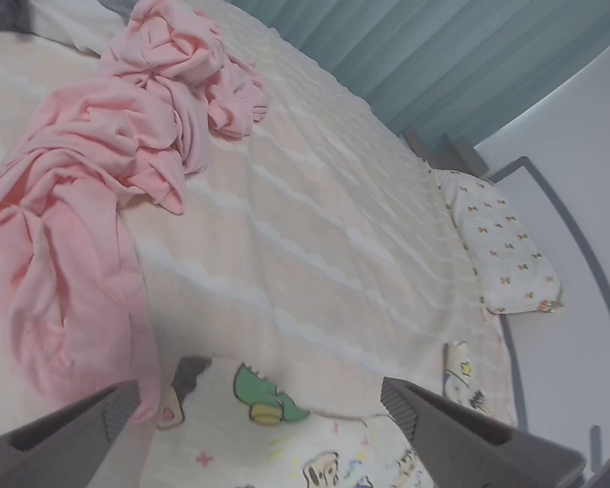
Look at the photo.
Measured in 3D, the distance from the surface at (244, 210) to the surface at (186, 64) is thirteen centimetres.
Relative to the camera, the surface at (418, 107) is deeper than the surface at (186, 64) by one hundred fifteen centimetres.
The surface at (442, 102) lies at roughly one hundred twenty-eight centimetres from the camera.
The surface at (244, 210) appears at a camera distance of twenty-two centimetres.
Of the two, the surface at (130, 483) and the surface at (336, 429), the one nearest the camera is the surface at (130, 483).
